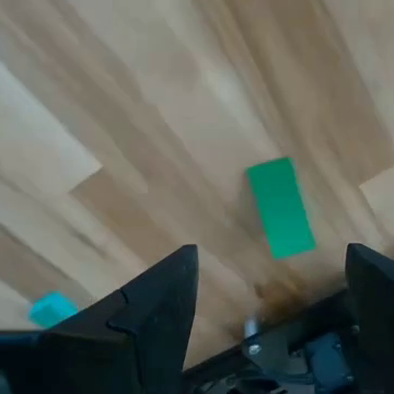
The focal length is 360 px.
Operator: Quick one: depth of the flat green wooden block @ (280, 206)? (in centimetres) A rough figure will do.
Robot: 26 centimetres
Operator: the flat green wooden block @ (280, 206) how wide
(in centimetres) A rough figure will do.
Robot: 3 centimetres
